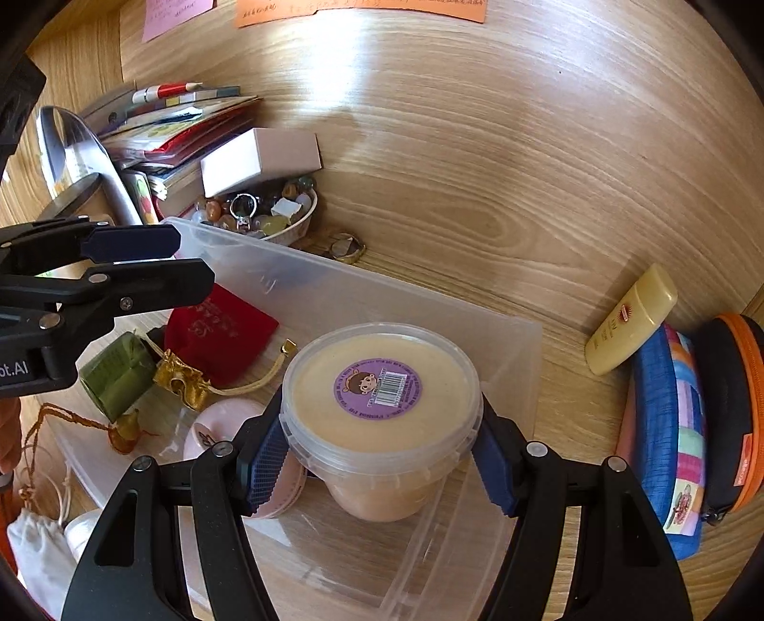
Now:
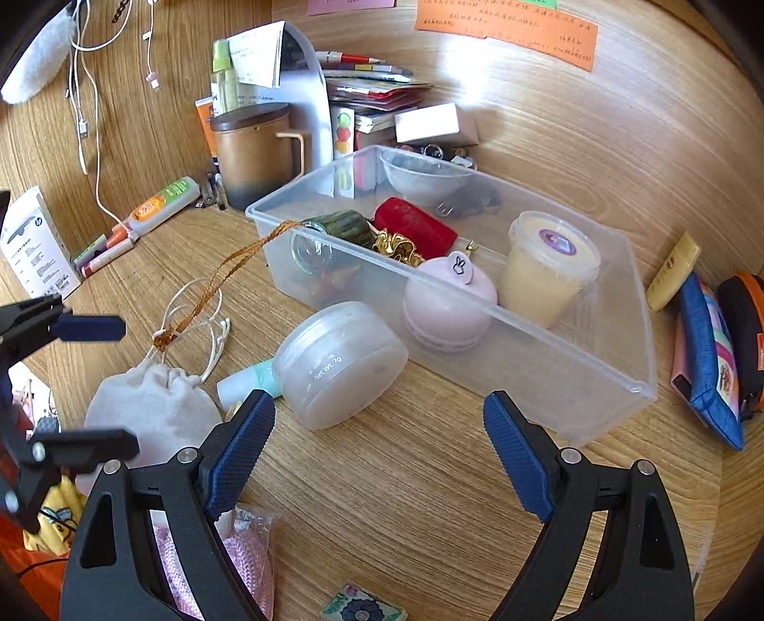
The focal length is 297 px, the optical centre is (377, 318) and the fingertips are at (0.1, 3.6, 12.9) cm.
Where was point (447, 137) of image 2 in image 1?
[259, 179]
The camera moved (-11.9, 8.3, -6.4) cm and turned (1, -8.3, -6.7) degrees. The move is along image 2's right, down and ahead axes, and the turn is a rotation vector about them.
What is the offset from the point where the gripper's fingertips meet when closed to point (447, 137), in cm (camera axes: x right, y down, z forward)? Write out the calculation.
In image 1: (259, 179)
Lens distortion: too large to triangulate
Depth by eye ≈ 26.0 cm
Right of the camera ≈ 7.3 cm
Down from the camera ≈ -18.7 cm
From the fingertips = (right, down, depth) - fingertips = (7.3, -18.7, 26.0) - (0.1, 3.6, 12.9) = (7.2, -22.3, 13.1) cm
Between the fingers? no
